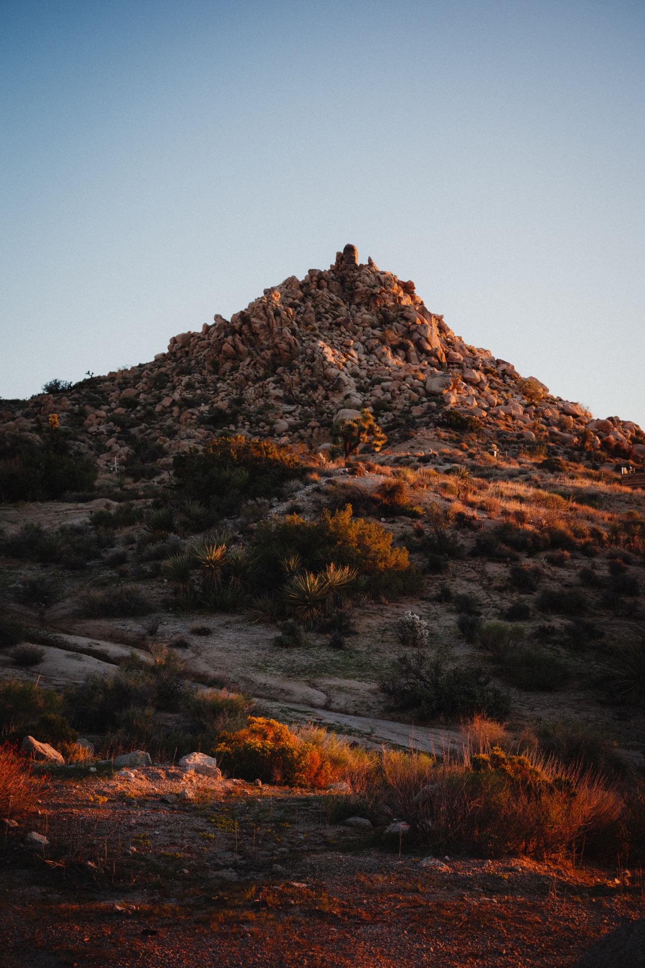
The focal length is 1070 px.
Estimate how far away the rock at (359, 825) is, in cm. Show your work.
Edges: (342, 822), (372, 829)
True size ≈ 15.7 cm
Size in the image = √((372 - 342)² + (829 - 822)²) = 31 px
Distance from the camera = focal length · true size / size in the image = 1070 · 15.7 / 31 = 541.9 cm
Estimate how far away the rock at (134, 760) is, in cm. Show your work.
Edges: (112, 761), (150, 757)
True size ≈ 27.6 cm
Size in the image = √((150 - 112)² + (761 - 757)²) = 38 px
Distance from the camera = focal length · true size / size in the image = 1070 · 27.6 / 38 = 777.2 cm
